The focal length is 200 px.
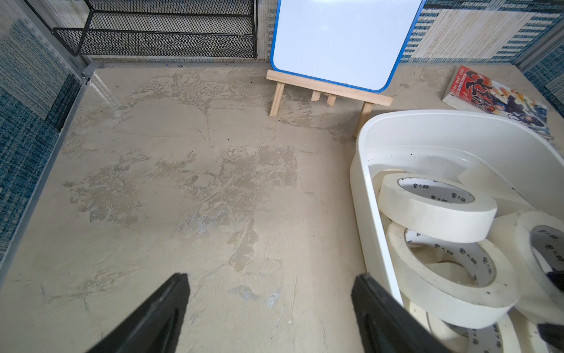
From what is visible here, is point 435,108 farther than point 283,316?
Yes

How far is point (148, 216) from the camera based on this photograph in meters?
0.306

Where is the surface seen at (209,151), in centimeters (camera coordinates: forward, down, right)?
(36.5, -3.5, -11.7)

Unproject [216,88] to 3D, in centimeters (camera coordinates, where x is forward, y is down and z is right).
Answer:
(43.8, -17.2, -12.7)

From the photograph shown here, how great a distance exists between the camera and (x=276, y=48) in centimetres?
33.5

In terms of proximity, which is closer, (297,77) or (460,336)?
(460,336)

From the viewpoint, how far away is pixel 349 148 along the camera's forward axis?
15.32 inches

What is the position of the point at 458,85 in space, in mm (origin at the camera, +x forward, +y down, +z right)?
(467, -191, 440)

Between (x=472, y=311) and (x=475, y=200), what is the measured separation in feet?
0.383

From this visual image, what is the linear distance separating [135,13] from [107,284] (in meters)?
0.465

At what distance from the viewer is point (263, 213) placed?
322mm

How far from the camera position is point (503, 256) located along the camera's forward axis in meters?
0.209

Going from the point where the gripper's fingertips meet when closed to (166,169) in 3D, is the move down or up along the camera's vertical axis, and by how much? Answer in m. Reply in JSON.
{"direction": "up", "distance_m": 0.053}

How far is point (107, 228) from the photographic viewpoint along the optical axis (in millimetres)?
295

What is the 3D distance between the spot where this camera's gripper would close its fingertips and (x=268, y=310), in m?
0.211

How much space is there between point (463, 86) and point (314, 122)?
1.255 ft

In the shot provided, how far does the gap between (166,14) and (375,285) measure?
1.779 ft

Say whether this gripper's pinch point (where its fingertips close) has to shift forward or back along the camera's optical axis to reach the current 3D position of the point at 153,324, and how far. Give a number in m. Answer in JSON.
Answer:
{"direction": "back", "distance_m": 0.024}

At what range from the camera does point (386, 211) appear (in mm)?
254

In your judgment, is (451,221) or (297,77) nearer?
(451,221)

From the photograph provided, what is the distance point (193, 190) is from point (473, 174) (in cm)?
52.3

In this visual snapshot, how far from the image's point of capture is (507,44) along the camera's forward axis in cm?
52.9

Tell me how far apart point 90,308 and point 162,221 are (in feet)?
0.407

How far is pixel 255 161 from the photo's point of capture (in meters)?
0.362

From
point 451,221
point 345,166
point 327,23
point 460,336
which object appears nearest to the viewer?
point 451,221

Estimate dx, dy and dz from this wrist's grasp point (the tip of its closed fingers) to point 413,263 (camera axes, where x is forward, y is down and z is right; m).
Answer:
(0.112, 0.040, 0.147)

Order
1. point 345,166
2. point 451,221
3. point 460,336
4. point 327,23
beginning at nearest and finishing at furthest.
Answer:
point 451,221, point 460,336, point 327,23, point 345,166
